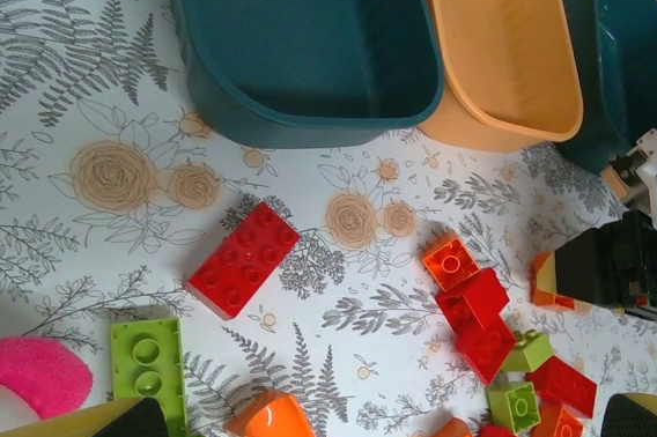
An arrow drawn on the photo from the red lego at column 233, row 274 to the light green lego at column 512, row 401 points which way horizontally, left or right?
=> right
If the image is given a quarter turn counterclockwise, would the light green lego at column 512, row 401 end up below or above the red lego at column 233, row 274?
=> above
Taking image rows numbered from the top, is the row of the light green lego at column 512, row 401 minus the row of the red lego at column 233, row 274 positive or negative?
=> positive
